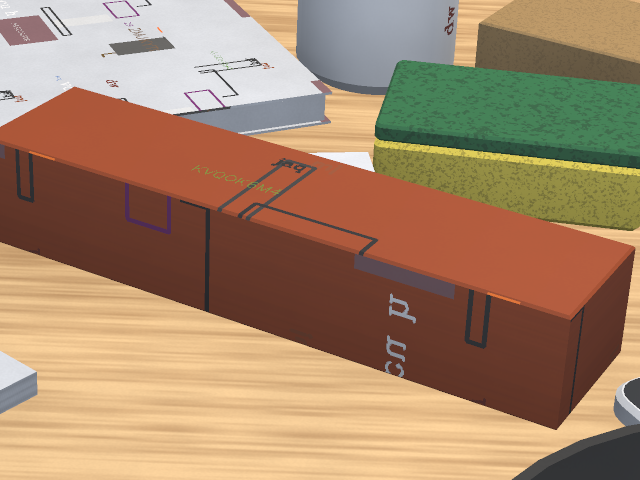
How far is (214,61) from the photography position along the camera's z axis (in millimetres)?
671

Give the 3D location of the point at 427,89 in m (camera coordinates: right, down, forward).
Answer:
(0.037, -0.052, 0.614)

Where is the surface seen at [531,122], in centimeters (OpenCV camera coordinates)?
(7.1, -4.0, 59.3)

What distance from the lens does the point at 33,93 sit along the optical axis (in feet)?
2.093

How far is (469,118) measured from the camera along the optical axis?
594 mm

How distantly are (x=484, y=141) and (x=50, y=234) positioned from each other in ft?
0.477

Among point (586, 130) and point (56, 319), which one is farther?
point (586, 130)

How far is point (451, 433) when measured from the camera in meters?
0.481

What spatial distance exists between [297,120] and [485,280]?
18.6 centimetres

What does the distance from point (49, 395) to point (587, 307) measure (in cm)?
15.0

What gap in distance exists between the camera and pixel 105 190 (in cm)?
53.2

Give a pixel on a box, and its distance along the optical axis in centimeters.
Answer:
[319, 252], 50.0 centimeters

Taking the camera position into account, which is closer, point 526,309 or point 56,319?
point 526,309

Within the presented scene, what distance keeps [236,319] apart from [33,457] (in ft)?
0.287

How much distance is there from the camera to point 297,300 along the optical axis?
1.678 ft

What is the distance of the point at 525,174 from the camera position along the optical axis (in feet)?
1.920

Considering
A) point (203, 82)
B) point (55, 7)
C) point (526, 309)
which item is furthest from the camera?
point (55, 7)

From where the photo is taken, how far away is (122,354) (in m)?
0.510
